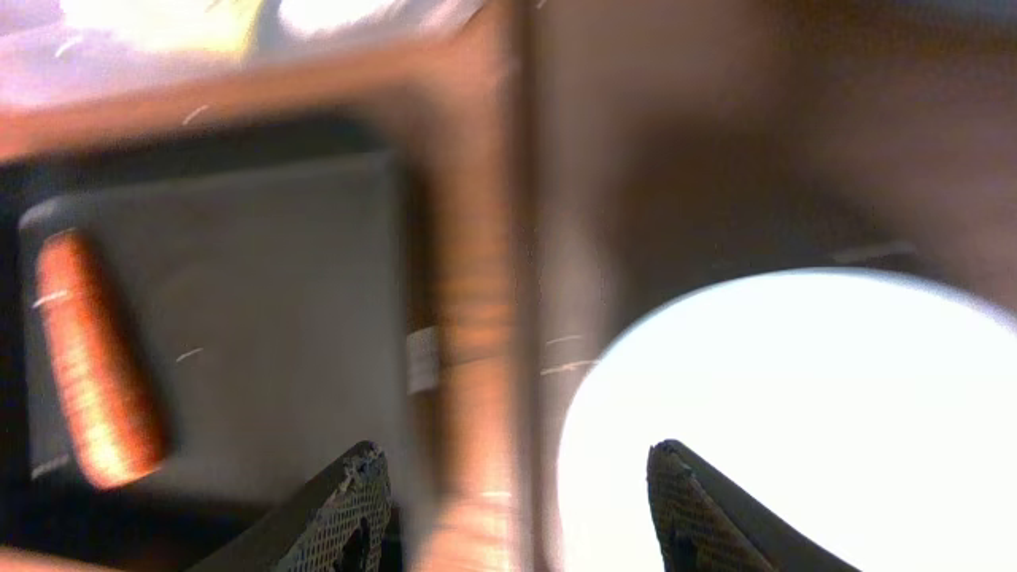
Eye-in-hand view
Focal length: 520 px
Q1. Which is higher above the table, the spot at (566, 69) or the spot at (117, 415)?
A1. spot at (117, 415)

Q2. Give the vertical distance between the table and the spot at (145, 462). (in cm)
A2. 1.6

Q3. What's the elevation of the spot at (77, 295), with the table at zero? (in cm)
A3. 1.7

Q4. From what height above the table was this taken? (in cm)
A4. 18.9

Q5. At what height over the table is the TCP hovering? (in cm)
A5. 10.1

